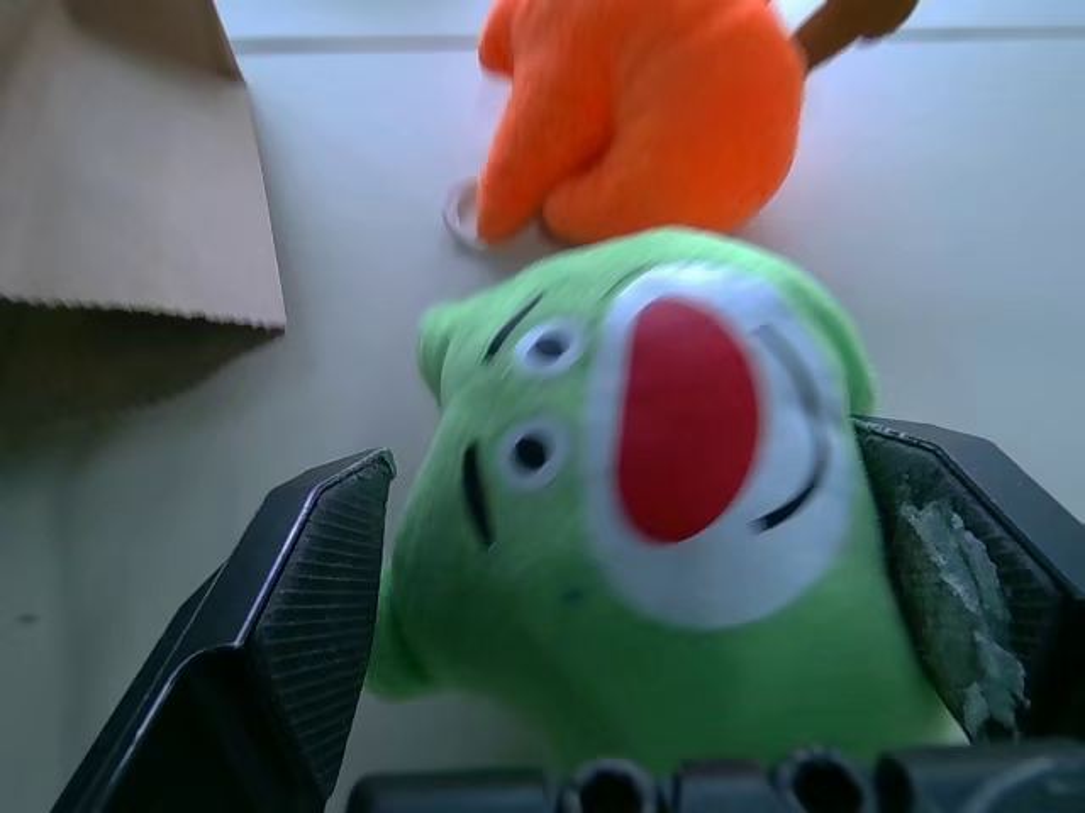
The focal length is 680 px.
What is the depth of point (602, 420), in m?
0.088
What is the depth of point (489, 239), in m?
0.174
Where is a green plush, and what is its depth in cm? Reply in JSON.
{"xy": [663, 492], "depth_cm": 8.4}
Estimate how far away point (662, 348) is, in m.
0.090
